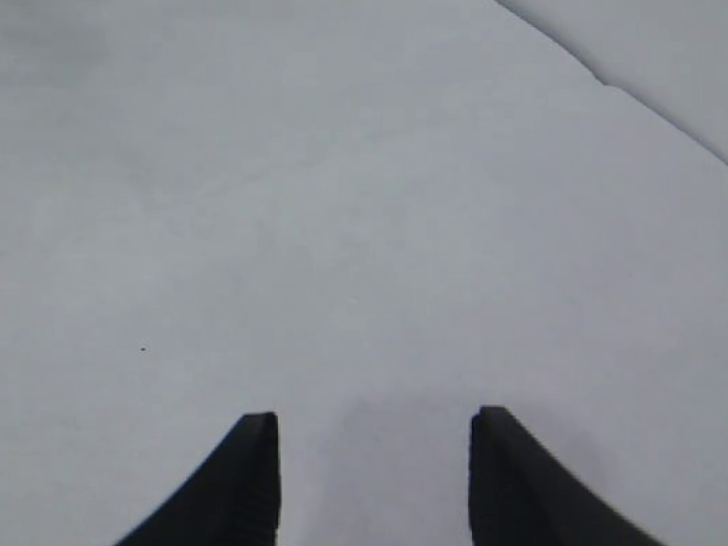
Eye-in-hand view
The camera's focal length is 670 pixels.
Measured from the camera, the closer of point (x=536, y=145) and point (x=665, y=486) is point (x=665, y=486).
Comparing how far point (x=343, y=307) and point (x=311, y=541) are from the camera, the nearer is point (x=311, y=541).
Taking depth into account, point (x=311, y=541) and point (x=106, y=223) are 0.17 m apart.
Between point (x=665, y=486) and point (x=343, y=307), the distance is 0.13 m.
